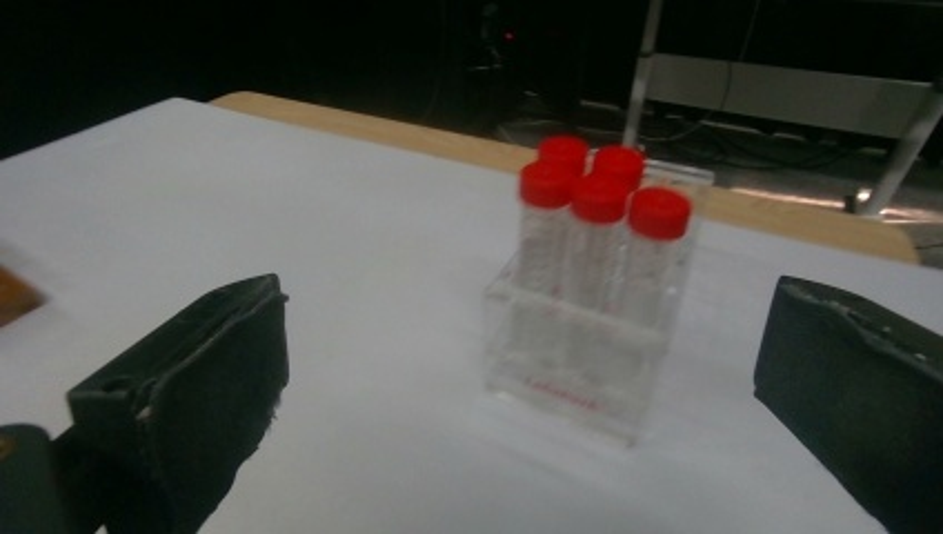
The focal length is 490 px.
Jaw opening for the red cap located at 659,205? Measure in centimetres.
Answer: 2.0 cm
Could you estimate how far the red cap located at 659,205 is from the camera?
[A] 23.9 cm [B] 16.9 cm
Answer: B
